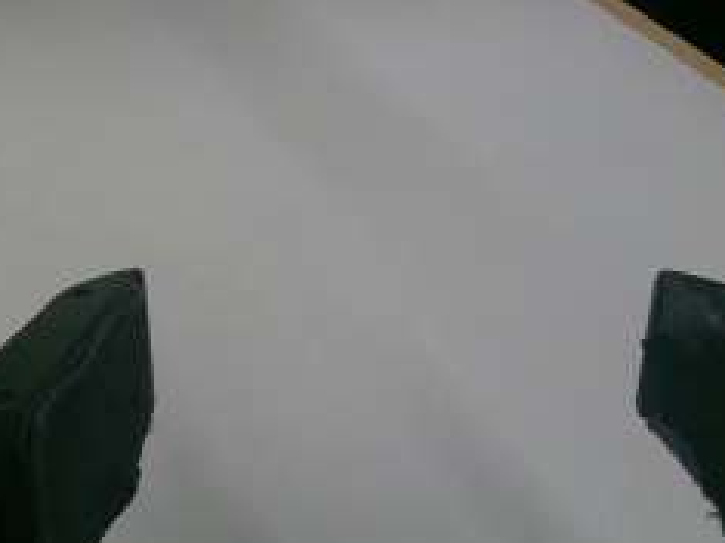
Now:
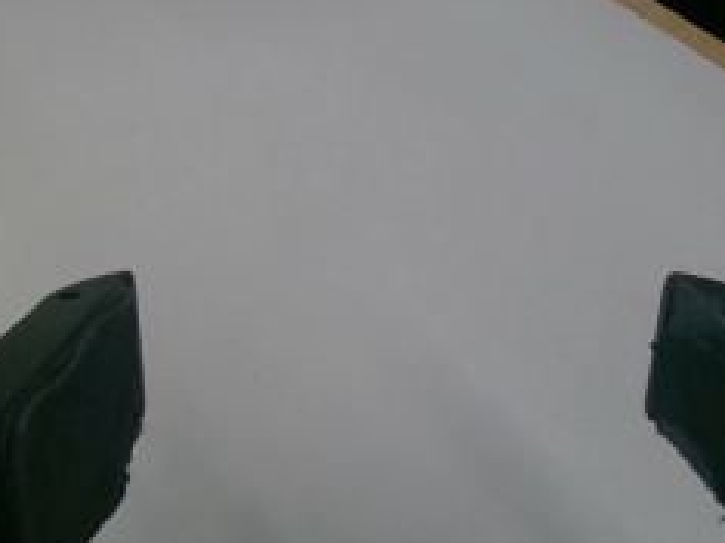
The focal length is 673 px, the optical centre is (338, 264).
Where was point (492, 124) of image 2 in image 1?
[537, 155]
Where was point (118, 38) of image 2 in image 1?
[180, 53]
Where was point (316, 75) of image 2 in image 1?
[368, 98]
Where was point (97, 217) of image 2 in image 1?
[163, 225]
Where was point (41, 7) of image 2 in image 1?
[106, 20]
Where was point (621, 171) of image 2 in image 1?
[662, 206]
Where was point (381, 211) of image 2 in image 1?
[433, 233]
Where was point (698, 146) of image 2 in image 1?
out of view
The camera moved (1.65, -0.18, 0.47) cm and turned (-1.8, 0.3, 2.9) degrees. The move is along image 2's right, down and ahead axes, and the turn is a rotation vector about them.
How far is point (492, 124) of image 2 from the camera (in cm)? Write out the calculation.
Match in image 1: (537, 155)
Lens distortion: small
With the camera's turn undone = (537, 155) rotated by (1.8, -0.3, -2.9) degrees = (528, 123)
Parallax in x = 528 − 492 = 36 px
Pixels from centre = 528 − 338 = 190 px
Depth = (focal length × move right − pixels from centre × move ahead) ÷ parallax = (673 × 1.65 − 190 × 0.47) ÷ 36 = (1110.45 − 89.3) ÷ 36 = 1021.15 ÷ 36 = 28.4 cm
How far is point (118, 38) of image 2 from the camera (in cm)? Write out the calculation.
Match in image 1: (180, 53)
Lens distortion: small
With the camera's turn undone = (180, 53) rotated by (1.8, -0.3, -2.9) degrees = (163, 38)
Parallax in x = 163 − 118 = 45 px
Pixels from centre = 163 − 338 = -175 px
Depth = (focal length × move right − pixels from centre × move ahead) ÷ parallax = (673 × 1.65 − (-175) × 0.47) ÷ 45 = (1110.45 − (-82.25)) ÷ 45 = 1192.7 ÷ 45 = 26.5 cm
